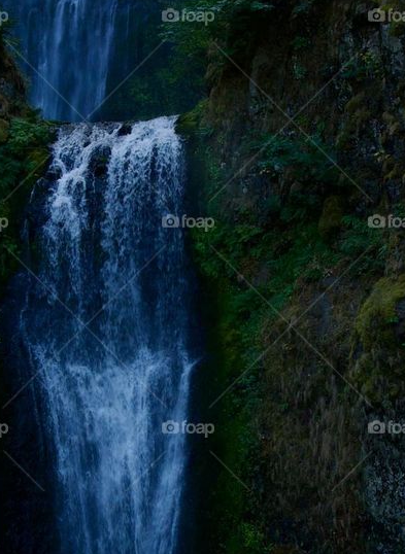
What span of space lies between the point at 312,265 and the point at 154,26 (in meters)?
14.6

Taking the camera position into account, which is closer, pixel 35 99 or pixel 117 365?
pixel 117 365

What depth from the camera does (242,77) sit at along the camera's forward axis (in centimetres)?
1976

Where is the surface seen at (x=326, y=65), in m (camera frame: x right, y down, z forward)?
(2.16, -3.68, 18.12)

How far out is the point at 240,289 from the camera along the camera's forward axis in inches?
715

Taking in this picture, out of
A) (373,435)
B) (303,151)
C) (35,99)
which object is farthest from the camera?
(35,99)

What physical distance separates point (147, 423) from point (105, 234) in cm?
369

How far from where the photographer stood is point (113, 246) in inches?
742

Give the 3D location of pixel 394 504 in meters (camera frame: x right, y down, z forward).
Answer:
(2.57, 3.03, 14.72)

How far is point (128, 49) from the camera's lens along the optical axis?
29.8 m

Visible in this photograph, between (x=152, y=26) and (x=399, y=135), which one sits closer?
(x=399, y=135)

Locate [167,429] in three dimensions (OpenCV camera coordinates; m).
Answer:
(-0.57, 2.42, 17.09)

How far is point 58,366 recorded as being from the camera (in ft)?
57.9

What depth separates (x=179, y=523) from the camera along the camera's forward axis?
16485mm

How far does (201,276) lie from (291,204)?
2031 millimetres

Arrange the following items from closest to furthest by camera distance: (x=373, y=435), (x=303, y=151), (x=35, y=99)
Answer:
(x=373, y=435), (x=303, y=151), (x=35, y=99)

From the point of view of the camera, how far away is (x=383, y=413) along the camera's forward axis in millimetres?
14857

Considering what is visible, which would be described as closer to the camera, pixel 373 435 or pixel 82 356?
pixel 373 435

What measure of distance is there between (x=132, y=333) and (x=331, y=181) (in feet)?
13.9

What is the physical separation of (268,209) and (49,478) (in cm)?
583

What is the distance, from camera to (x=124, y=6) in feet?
97.9

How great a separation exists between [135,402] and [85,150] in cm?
546

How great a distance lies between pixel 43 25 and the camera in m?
29.6
